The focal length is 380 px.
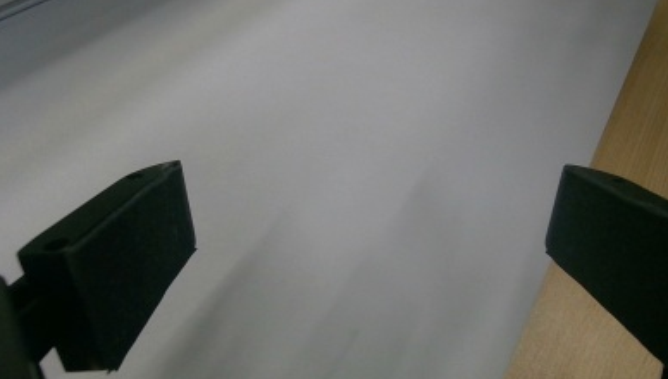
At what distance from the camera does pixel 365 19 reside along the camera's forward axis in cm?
20.0

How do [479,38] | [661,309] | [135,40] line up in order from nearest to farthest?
[661,309] < [135,40] < [479,38]

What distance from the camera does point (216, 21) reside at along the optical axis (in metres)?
0.19

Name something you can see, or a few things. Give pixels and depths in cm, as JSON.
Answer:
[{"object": "wooden strip", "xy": [632, 135], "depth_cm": 17.7}]

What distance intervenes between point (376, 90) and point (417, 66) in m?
0.03

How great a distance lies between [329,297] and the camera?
0.12m

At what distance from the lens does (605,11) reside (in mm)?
229

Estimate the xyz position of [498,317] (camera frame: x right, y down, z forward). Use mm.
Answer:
(55, 43, 124)

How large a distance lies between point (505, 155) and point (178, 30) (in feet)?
0.54

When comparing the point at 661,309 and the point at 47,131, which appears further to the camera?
the point at 47,131

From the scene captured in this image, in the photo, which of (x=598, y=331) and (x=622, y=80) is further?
(x=622, y=80)

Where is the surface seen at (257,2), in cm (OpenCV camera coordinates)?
(-4.1, -10.0, 19.9)

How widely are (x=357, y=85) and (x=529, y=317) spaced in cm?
11.9

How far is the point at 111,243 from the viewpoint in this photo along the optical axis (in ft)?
0.22

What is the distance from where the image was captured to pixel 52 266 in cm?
5.8

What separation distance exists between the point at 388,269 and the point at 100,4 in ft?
0.62

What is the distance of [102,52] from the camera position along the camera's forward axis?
170mm

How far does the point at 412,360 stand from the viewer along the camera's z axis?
4.52 inches
